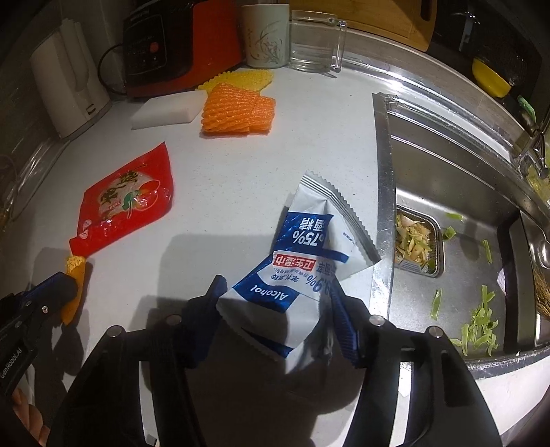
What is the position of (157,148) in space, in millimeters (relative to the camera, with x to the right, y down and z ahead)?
(-123, -82, 188)

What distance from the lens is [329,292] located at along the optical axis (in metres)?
0.103

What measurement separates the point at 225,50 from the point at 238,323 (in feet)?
1.300

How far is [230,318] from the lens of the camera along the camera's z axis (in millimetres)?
98

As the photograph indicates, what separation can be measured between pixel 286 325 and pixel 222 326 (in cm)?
4.4

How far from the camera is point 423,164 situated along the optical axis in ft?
1.116

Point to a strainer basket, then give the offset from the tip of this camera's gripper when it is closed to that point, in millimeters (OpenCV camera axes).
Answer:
[418, 244], offset (297, 1, 237)

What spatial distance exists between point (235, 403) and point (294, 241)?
0.103m

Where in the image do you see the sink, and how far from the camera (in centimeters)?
(447, 165), 31.5 centimeters

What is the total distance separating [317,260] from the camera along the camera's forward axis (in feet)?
0.363

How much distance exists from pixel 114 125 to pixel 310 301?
1.260ft

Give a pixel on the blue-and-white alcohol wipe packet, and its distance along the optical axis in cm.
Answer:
(309,248), 11.5 cm

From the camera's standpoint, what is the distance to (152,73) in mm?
228

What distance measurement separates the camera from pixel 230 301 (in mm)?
100

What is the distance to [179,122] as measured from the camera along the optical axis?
0.223m

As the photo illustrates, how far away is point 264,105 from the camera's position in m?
0.202

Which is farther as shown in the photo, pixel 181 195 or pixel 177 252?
pixel 181 195

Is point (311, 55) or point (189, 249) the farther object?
point (311, 55)

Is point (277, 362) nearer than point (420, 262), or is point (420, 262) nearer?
point (277, 362)

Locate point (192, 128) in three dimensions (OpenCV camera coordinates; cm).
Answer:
(-9.5, -11.4, 21.6)
